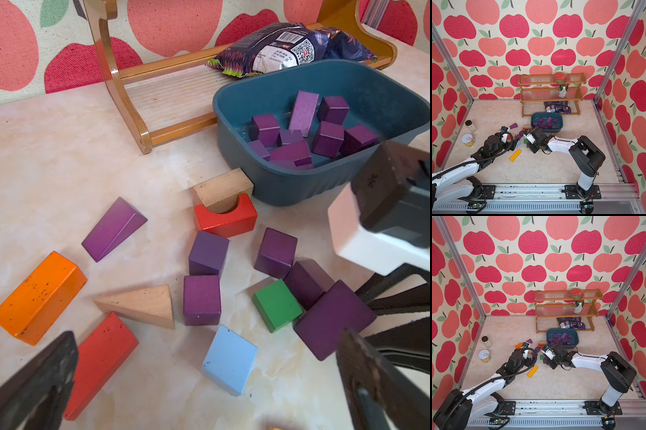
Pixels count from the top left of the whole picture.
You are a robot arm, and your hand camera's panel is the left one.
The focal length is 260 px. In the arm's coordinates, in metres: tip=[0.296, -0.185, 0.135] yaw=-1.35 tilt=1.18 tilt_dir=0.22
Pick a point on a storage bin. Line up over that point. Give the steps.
Storage bin: at (286, 188)
Going straight down, the gripper lands at: (201, 386)
Gap right in the image ≈ 0.083 m
Gap up in the image ≈ 0.147 m
Image right, in the arm's axes = (cos(yaw), sin(yaw)) = (cos(-1.35), sin(-1.35)) = (0.219, -0.976)
Image up, in the arm's axes = (-sin(yaw), cos(yaw)) = (0.976, 0.219)
Move = gap right * image right + gap up * image up = 0.083 * (0.219, -0.976) + 0.147 * (0.976, 0.219) = (0.162, -0.049) m
Target = tip + move = (0.296, -0.185) + (0.162, -0.049) = (0.458, -0.234) m
Distance to move = sqrt(0.162^2 + (-0.049)^2) = 0.169 m
Lined up to begin with (within 0.02 m)? 0.169 >= 0.02, so no
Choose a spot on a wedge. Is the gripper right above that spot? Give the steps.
Wedge: at (114, 228)
Going straight down, the gripper lands at: (201, 386)
Gap right in the image ≈ -0.087 m
Gap up in the image ≈ 0.119 m
Image right, in the arm's axes = (cos(yaw), sin(yaw)) = (cos(-1.35), sin(-1.35)) = (0.219, -0.976)
Image up, in the arm's axes = (-sin(yaw), cos(yaw)) = (0.976, 0.219)
Move = gap right * image right + gap up * image up = -0.087 * (0.219, -0.976) + 0.119 * (0.976, 0.219) = (0.097, 0.111) m
Target = tip + move = (0.296, -0.185) + (0.097, 0.111) = (0.393, -0.074) m
Distance to move = sqrt(0.097^2 + 0.111^2) = 0.147 m
Lined up (within 0.02 m)? 0.147 >= 0.02, so no
